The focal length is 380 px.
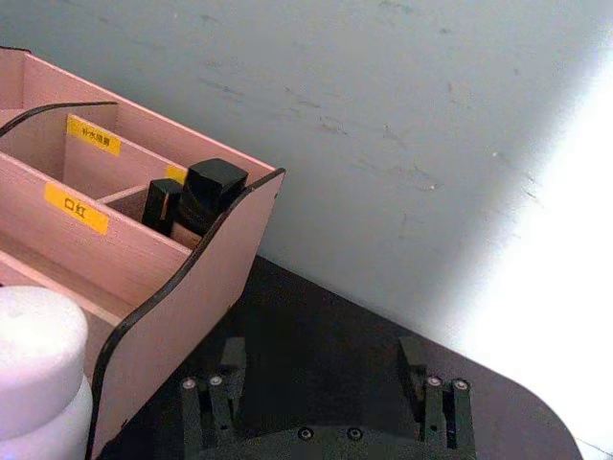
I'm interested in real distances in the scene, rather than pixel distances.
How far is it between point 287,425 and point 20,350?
213 mm

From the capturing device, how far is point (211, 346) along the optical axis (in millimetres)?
305

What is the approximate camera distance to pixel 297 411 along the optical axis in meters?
0.28

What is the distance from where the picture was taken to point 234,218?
0.24 meters

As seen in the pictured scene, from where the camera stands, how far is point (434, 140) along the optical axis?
36.1 cm

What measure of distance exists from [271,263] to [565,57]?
34.0cm

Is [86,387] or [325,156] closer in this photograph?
[86,387]

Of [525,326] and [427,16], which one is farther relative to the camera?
[525,326]

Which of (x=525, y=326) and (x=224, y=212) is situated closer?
(x=224, y=212)

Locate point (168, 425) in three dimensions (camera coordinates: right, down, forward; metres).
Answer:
(-0.087, 0.124, 0.239)

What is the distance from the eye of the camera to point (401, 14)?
13.06 inches

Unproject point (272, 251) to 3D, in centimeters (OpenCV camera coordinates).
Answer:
(-3.8, 2.6, 45.6)

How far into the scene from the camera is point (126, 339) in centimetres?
17.9

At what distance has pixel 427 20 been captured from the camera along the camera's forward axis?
328mm

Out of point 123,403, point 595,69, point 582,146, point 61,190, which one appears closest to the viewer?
point 123,403

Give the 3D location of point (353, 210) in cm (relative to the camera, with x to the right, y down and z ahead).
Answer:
(5.4, -2.2, 40.8)

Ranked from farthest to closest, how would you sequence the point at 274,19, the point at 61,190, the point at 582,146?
the point at 274,19
the point at 582,146
the point at 61,190

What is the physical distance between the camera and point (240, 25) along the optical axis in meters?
0.37

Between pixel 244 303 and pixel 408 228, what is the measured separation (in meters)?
0.19

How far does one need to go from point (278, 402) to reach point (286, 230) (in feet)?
0.67

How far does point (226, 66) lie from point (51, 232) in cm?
24.0

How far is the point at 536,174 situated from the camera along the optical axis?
1.136ft

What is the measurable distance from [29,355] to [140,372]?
0.13m
